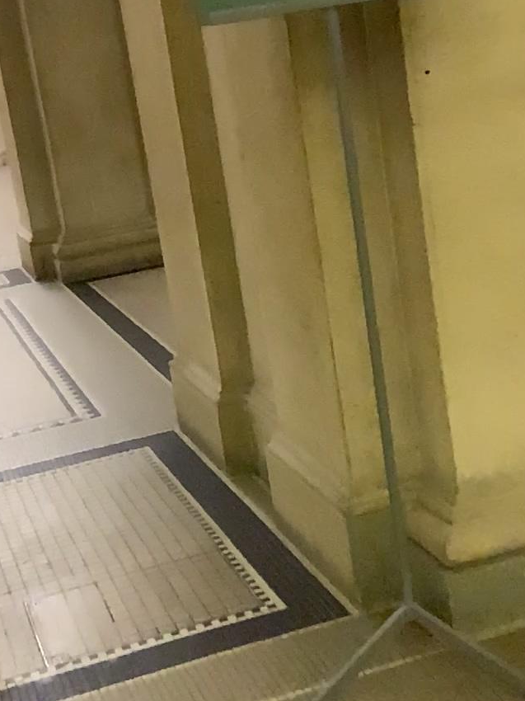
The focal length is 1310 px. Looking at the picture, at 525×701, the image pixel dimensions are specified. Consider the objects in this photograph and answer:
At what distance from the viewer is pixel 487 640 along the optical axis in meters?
2.93

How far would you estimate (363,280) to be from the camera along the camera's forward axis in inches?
117

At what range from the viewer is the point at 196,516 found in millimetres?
3921

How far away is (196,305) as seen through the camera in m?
4.33

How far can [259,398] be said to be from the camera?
4.02m

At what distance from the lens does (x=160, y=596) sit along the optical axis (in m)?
3.41

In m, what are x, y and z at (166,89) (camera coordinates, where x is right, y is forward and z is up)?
(-0.30, 4.02, 0.81)

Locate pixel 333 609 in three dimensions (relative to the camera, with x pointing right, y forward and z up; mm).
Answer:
(172, 3253, -633)

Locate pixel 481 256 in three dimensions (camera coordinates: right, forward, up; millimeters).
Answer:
(488, 2933, 210)

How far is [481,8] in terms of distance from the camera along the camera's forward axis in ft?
9.20

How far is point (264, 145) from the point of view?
322 cm

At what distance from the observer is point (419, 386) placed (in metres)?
3.00
